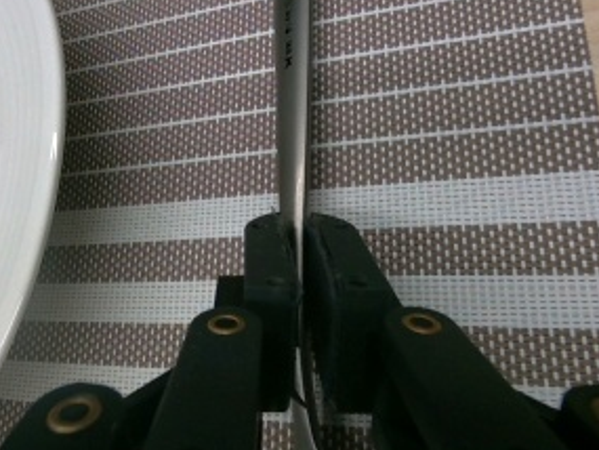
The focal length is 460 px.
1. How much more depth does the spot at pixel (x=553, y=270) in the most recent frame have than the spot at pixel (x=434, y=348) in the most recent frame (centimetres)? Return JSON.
{"result_cm": 4.0}
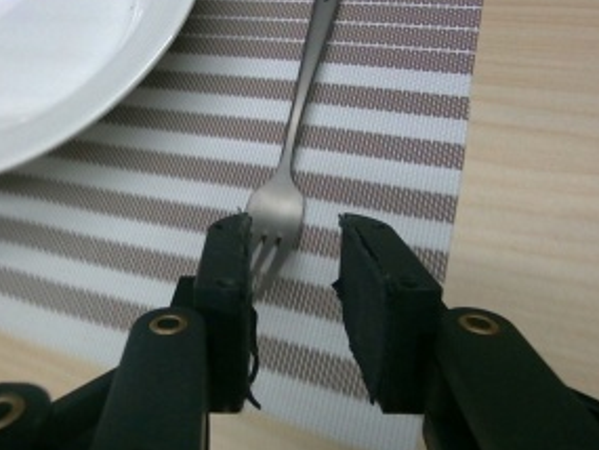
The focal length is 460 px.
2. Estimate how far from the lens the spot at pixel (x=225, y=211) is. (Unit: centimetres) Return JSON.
{"result_cm": 18.8}
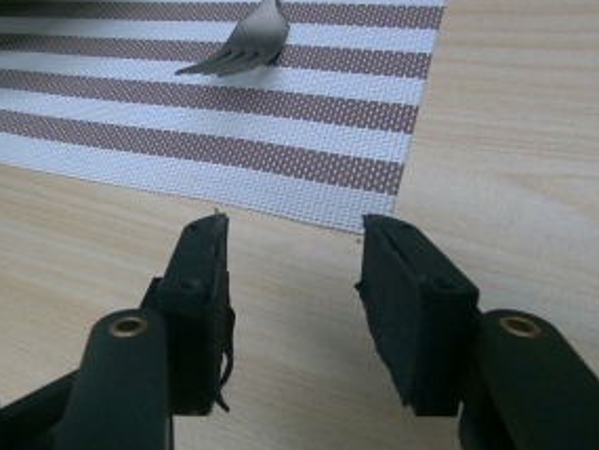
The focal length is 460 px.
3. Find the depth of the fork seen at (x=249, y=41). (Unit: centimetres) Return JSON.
{"result_cm": 17.9}
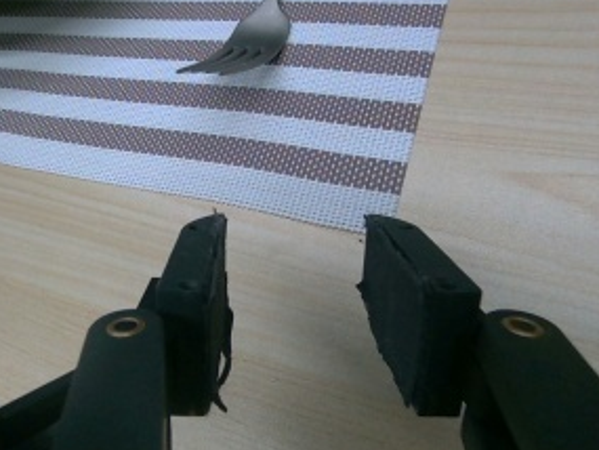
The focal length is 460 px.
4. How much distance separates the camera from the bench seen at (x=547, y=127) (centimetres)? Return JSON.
{"result_cm": 14.4}
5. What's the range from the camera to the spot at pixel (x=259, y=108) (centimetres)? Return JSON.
{"result_cm": 16.6}
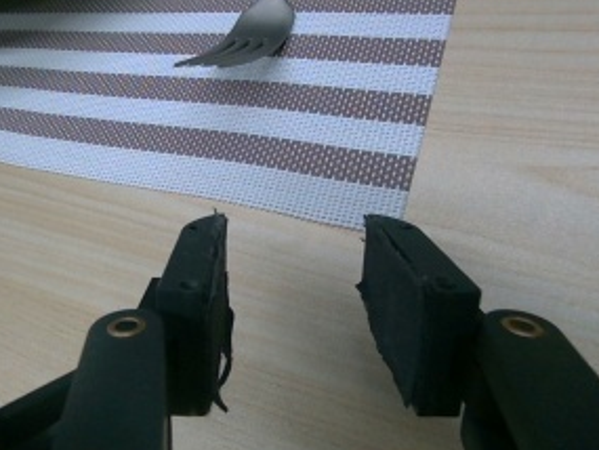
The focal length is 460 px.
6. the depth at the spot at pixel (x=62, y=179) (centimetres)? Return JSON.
{"result_cm": 16.6}
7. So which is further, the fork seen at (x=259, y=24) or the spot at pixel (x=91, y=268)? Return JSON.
{"result": "fork seen at (x=259, y=24)"}
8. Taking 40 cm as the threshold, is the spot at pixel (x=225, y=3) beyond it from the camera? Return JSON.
{"result": false}
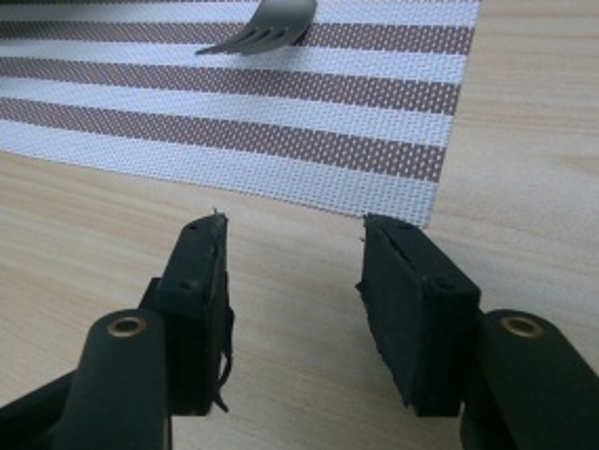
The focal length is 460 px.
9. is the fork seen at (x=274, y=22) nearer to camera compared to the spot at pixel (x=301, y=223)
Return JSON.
{"result": false}
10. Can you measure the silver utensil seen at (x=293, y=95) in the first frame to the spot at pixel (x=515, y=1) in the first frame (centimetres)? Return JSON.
{"result_cm": 6.2}
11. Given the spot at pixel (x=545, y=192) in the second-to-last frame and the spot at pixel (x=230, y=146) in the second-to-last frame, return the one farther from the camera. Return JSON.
{"result": "spot at pixel (x=230, y=146) in the second-to-last frame"}
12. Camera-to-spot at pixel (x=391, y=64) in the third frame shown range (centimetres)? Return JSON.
{"result_cm": 16.5}
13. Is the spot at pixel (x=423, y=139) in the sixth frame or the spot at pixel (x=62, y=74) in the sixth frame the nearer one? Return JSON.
{"result": "spot at pixel (x=423, y=139) in the sixth frame"}
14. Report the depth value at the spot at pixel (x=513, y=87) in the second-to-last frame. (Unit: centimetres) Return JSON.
{"result_cm": 14.3}
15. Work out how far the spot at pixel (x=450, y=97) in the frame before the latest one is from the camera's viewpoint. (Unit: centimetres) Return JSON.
{"result_cm": 14.6}
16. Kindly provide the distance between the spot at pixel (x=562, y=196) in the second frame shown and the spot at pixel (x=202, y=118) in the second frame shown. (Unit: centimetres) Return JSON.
{"result_cm": 14.8}
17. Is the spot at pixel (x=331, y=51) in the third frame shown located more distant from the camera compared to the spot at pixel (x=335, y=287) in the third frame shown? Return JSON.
{"result": true}
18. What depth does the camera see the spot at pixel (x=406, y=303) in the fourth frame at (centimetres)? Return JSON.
{"result_cm": 7.8}
